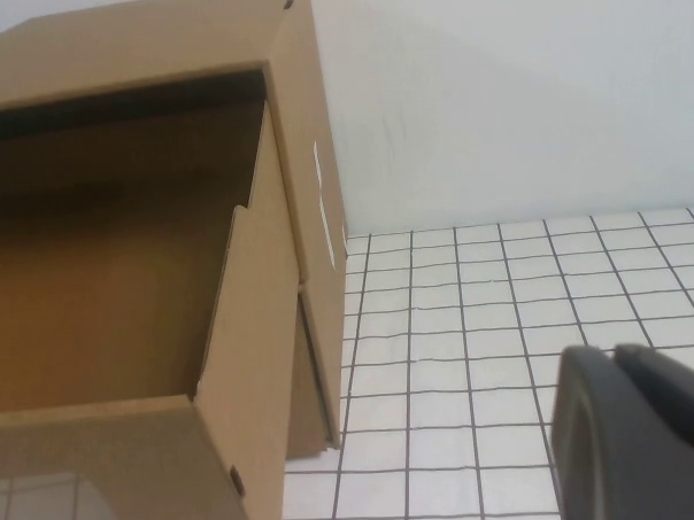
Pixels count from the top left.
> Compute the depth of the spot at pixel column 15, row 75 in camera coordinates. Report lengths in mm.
434
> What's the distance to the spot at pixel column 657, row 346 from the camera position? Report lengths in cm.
54.5
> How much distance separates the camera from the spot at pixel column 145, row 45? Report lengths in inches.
17.8
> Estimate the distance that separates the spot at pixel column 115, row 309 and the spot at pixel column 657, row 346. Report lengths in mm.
404
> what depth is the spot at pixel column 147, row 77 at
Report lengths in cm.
37.5
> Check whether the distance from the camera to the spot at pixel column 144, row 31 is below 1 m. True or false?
true
